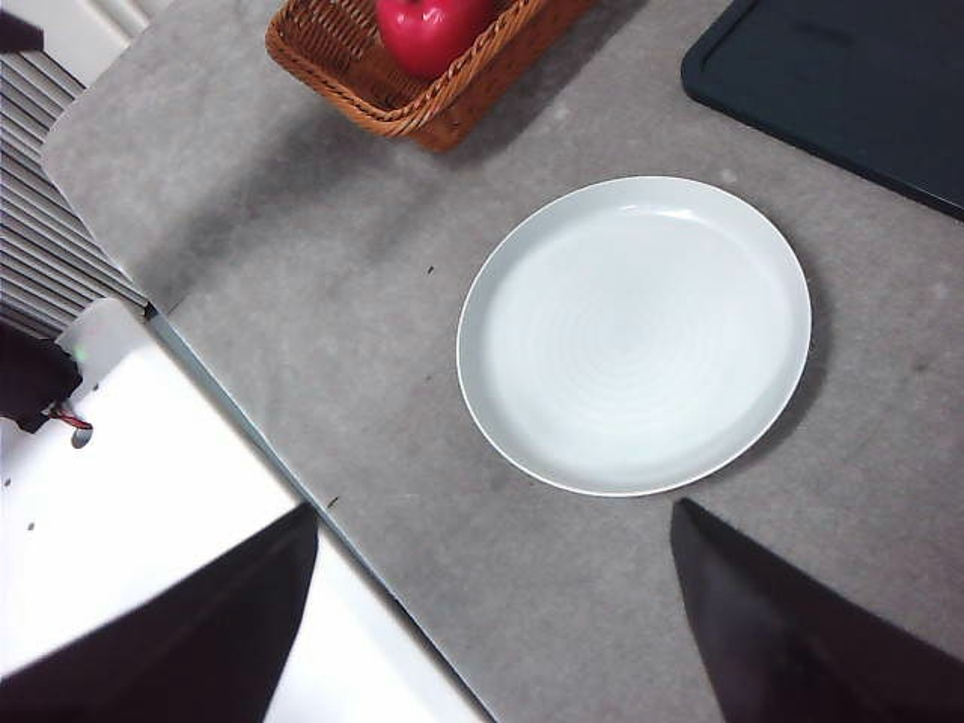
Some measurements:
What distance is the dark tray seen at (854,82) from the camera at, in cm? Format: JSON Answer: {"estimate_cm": 37.9}
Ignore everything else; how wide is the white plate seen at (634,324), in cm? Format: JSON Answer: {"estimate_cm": 18.5}
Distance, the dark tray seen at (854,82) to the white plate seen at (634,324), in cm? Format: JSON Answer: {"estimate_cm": 18.3}
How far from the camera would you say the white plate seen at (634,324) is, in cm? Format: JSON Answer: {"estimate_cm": 37.2}
